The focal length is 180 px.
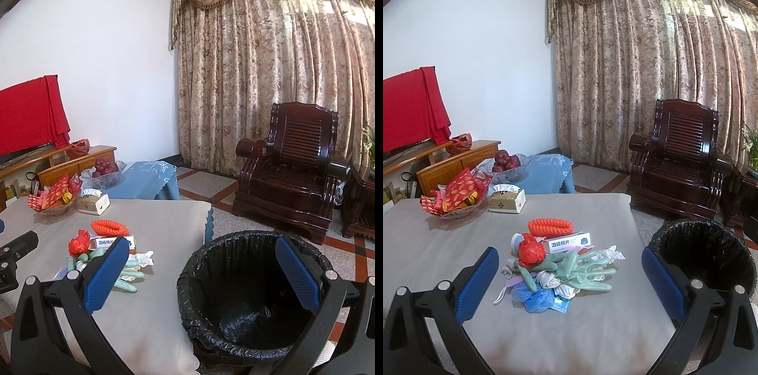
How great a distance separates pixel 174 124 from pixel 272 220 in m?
2.064

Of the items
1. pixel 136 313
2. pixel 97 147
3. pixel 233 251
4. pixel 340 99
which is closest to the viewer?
pixel 136 313

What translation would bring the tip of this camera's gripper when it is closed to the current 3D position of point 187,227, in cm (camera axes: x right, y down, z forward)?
(-1.4, 8.2, 40.0)

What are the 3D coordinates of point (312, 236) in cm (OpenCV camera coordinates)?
(86.5, 34.2, 97.5)

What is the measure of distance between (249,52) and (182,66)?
3.603 ft

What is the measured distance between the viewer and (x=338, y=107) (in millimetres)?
1106

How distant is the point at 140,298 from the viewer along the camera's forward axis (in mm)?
304

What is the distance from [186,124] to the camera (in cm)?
253.1

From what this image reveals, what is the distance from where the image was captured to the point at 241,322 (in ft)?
1.226

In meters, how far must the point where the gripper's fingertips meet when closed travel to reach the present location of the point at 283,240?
0.057

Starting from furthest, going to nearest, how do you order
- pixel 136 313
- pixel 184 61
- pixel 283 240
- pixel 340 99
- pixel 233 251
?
pixel 184 61 > pixel 340 99 > pixel 233 251 > pixel 136 313 > pixel 283 240

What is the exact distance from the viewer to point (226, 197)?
1.736 meters

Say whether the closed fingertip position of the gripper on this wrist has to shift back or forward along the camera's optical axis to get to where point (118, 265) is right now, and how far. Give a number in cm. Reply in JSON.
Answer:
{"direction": "back", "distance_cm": 3.2}

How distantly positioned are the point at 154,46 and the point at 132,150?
159.1 cm

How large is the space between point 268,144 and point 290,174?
1.318ft

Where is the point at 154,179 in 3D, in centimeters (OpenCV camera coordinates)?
(-19.1, -4.6, 101.9)

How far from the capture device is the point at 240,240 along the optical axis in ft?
1.387

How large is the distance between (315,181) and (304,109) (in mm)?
728

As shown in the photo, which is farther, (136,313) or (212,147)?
(212,147)

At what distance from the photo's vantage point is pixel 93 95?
5.282ft

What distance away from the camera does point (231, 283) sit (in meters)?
0.444

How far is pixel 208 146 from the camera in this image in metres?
2.404

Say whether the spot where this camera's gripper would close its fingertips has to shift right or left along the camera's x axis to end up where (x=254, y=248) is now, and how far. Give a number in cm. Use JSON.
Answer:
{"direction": "right", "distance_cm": 16.3}

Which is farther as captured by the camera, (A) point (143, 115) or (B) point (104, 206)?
(A) point (143, 115)

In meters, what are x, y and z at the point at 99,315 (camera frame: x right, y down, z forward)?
(-0.184, 0.254, 0.253)

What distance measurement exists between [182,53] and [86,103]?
1.590 metres

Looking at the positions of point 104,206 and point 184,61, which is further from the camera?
point 184,61
